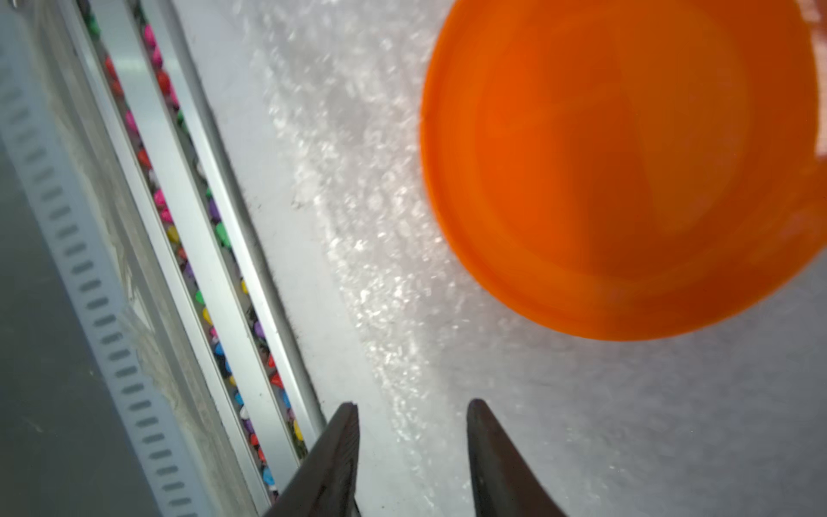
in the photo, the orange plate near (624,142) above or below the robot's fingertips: above
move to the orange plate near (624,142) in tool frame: right 0.091 m / up 0.073 m / forward 0.068 m
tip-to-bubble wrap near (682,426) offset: right 0.127 m / down 0.039 m / forward 0.026 m
